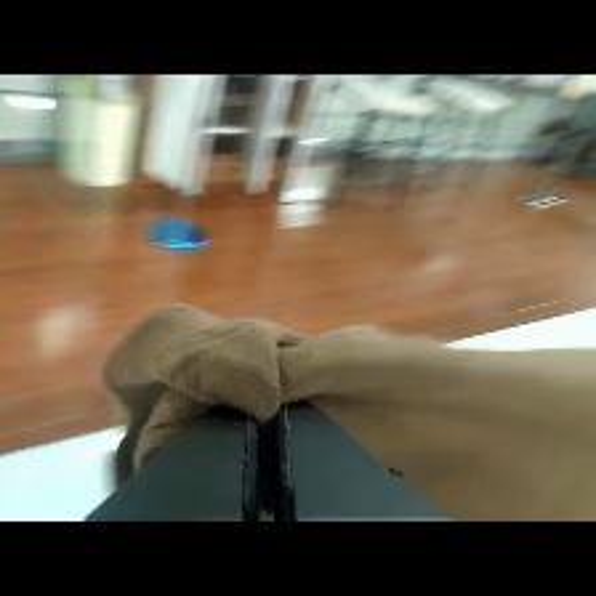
Input: Is the spot at pixel x=97, y=477 farther from the camera than the spot at pixel x=554, y=341? Write 1 for yes and 0 for no.
Output: 0
Input: In this image, is the spot at pixel x=102, y=443 over 50 inches away from the camera? Write 1 for yes and 0 for no.
Output: 0
Input: Looking at this photo, what's the depth of the spot at pixel x=89, y=445?
Output: ~33.3 inches
Input: What's the depth of the spot at pixel x=97, y=485 in this frame?
Output: ~31.6 inches
